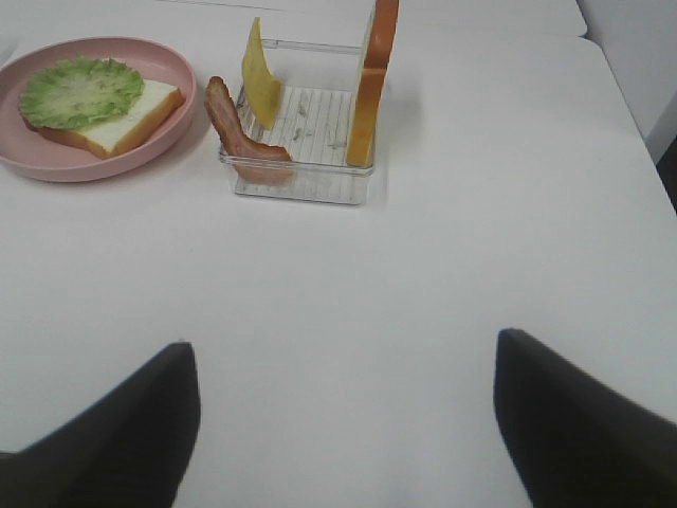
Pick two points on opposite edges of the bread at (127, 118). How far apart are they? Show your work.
Real size: about 11.4 cm
Edge pixels: (70, 145), (181, 95)
Size in pixels = sqrt((181 - 70)^2 + (145 - 95)^2) = 122 px
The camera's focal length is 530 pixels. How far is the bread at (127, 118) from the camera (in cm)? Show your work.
Distance = focal length * real size / size in pixels = 530 * 11.4 / 122 = 49.5 cm
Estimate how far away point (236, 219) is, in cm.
45.3
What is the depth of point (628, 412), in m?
0.083
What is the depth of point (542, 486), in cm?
9.9
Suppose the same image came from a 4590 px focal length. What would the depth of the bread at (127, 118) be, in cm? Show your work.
Distance = focal length * real size / size in pixels = 4590 * 11.4 / 122 = 428.9 cm
